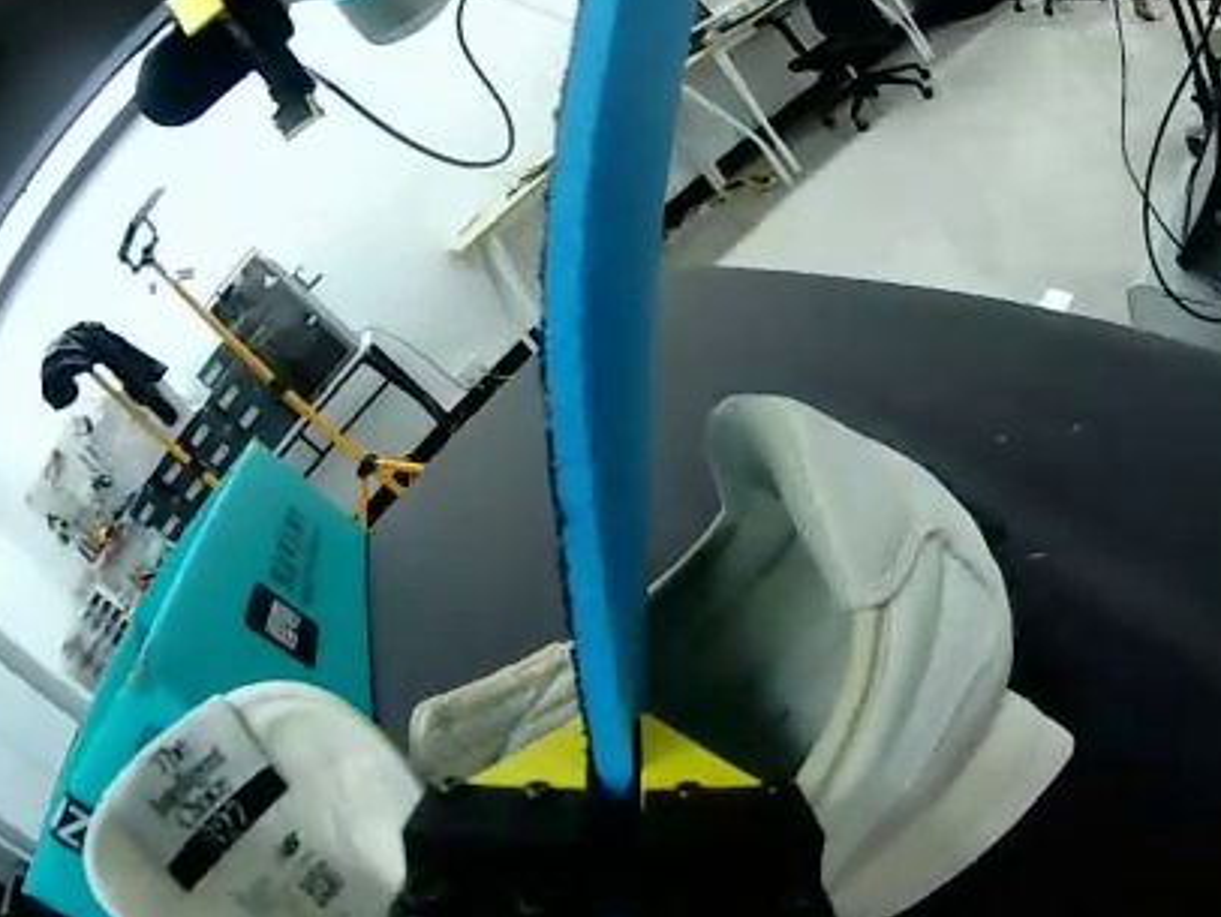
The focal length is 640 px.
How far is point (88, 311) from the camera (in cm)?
218.2
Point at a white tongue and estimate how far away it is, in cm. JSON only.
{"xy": [248, 828], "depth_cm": 10.8}
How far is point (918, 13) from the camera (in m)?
2.69
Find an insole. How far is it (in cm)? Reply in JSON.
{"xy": [624, 242], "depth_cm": 7.4}
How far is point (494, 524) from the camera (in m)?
0.44
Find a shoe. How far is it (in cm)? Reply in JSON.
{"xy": [879, 665], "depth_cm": 10.0}
